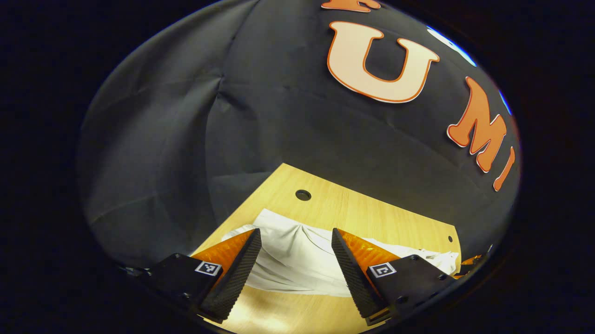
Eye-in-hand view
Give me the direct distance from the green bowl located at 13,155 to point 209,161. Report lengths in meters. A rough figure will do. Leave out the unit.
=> can't see any green bowl
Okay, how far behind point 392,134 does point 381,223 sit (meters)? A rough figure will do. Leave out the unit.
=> 0.09
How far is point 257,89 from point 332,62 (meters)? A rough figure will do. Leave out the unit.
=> 0.24
